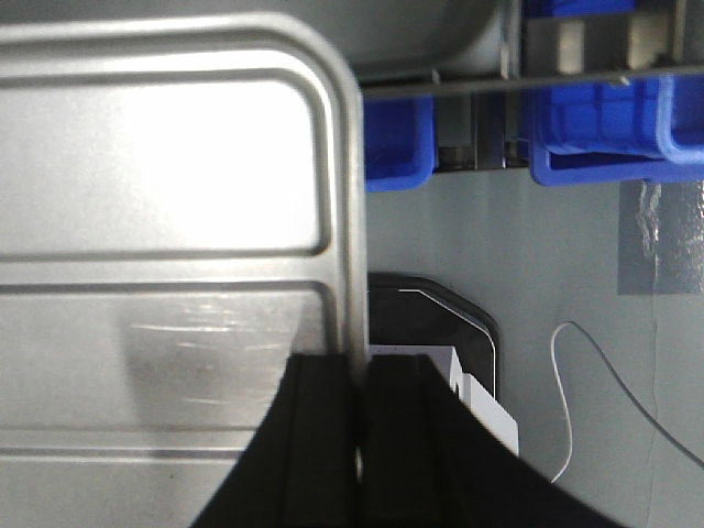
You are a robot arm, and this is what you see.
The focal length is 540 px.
**Depth estimate for the point at <339, 161>, please. Reply in plain English.**
The point at <339, 161> sits about 115 millimetres away.

**What depth would a depth sensor at the camera report for the point at <252, 447>? Reply in plain English.**
Depth: 85 millimetres.

**distance from camera to the point at <518, 340>? Reply in plain English.**
Roughly 1014 millimetres.

**What is the distance between the camera and the point at <546, 298>? Reply in plain English.**
About 976 millimetres from the camera.

**whats closer to the camera the point at <117, 263> or the point at <582, 399>
Reply in plain English.**
Should be the point at <117, 263>.

